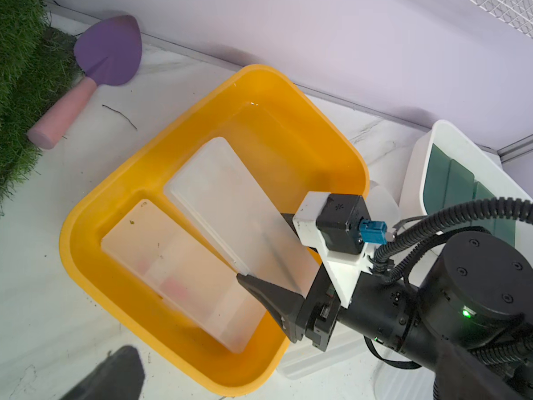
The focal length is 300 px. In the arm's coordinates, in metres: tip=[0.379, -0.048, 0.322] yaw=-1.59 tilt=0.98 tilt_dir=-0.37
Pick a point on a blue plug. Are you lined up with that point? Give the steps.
Blue plug: at (371, 228)
Going straight down, the gripper lands at: (182, 347)
Error right in the image ≈ 0.091 m
Error up in the image ≈ 0.073 m
Image right, in the arm's axes = (cos(yaw), sin(yaw)) = (cos(-1.59), sin(-1.59)) = (-0.019, -1.000)
Image up, in the arm's axes = (-sin(yaw), cos(yaw)) = (1.000, -0.019)
Move = error right × image right + error up × image up = 0.091 × (-0.019, -1.000) + 0.073 × (1.000, -0.019) = (0.071, -0.092) m
Target = tip + move = (0.379, -0.048) + (0.071, -0.092) = (0.450, -0.140) m
Length of the move = √(0.071² + (-0.092)²) = 0.116 m
Lined up (within 0.02 m)? 0.116 ≥ 0.02, so no
